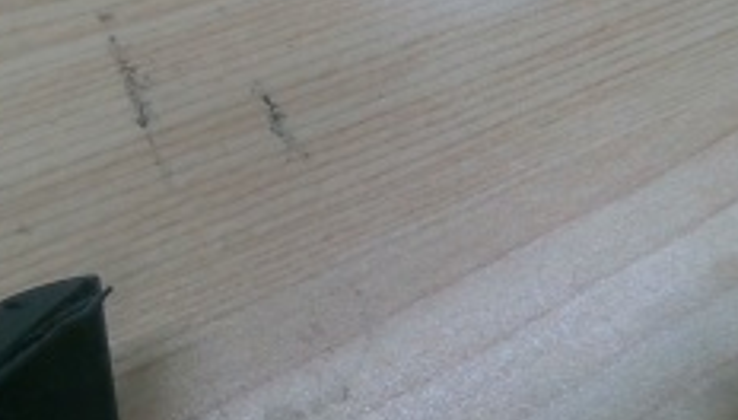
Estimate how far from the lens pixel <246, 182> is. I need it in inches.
4.5 inches.
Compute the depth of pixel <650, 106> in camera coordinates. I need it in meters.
0.122 meters.
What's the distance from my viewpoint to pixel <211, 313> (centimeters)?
10.3 centimeters.
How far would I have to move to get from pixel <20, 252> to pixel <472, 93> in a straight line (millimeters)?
80 millimeters.
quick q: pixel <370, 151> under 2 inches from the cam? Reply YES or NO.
NO.
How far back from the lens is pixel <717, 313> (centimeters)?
10.2 centimeters.
